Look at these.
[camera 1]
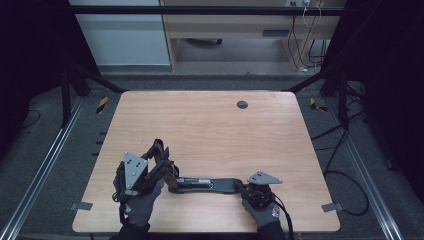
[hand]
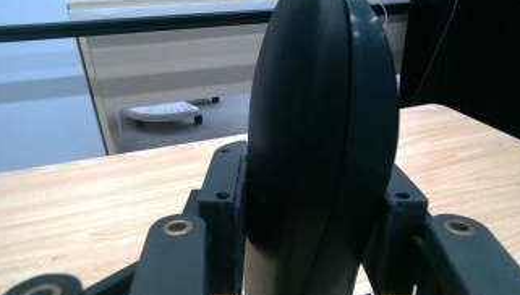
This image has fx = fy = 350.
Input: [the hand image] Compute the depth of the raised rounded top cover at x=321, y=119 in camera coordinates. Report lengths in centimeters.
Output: 6.9 centimeters
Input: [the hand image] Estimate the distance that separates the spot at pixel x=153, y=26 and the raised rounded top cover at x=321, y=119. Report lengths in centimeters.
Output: 110.7 centimeters
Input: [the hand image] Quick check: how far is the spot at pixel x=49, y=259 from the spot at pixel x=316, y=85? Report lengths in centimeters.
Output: 38.2 centimeters
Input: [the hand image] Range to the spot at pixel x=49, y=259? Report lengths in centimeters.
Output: 35.1 centimeters
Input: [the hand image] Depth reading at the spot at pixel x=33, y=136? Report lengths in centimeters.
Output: 134.4 centimeters
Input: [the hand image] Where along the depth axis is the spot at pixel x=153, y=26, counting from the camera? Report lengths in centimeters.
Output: 106.1 centimeters
